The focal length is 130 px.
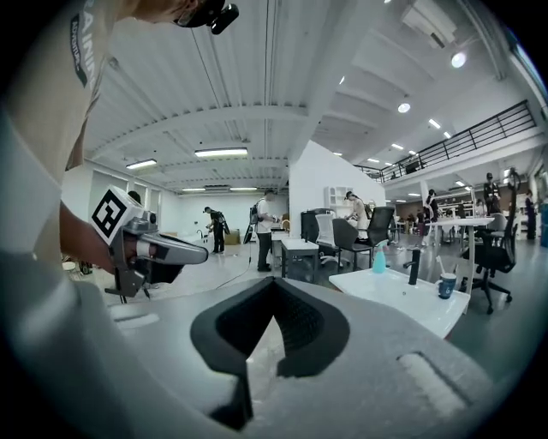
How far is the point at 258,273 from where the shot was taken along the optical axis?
2568 mm

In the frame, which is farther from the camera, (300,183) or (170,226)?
(170,226)

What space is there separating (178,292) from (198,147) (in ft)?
9.849

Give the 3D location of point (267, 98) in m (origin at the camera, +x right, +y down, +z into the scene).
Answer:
(-0.103, -1.677, 1.468)

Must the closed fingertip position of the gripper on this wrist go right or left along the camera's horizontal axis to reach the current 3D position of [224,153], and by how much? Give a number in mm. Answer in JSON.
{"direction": "left", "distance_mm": 1005}

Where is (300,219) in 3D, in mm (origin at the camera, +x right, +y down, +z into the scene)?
(624, 87, 3054)

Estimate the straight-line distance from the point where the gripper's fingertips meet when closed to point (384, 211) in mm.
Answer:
2142

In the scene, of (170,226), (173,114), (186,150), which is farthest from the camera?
(170,226)

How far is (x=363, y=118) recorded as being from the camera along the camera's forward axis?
4.662 metres

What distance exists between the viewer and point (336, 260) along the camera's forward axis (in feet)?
6.625

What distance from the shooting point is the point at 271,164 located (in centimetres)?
348.5

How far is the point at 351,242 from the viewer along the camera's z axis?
1436mm

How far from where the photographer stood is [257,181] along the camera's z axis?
5.056 m

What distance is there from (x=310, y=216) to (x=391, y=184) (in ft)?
17.259

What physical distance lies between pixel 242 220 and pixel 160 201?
3.741 m

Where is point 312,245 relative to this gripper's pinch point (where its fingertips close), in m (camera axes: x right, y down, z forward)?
(0.496, 0.332, 1.537)

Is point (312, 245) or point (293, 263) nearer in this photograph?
point (312, 245)

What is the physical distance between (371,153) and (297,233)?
6.913 metres

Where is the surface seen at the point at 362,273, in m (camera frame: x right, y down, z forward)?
(0.531, 0.349, 0.661)

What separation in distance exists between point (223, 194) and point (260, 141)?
3.442 meters

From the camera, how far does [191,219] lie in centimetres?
520.8

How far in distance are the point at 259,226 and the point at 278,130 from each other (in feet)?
6.473

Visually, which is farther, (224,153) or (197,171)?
(197,171)

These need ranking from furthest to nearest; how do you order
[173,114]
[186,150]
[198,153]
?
[186,150] > [198,153] > [173,114]

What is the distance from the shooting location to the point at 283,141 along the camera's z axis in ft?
8.586

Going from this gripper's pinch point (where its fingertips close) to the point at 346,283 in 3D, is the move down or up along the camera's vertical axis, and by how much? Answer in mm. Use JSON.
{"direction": "down", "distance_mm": 302}

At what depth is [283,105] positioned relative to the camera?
5.270 feet
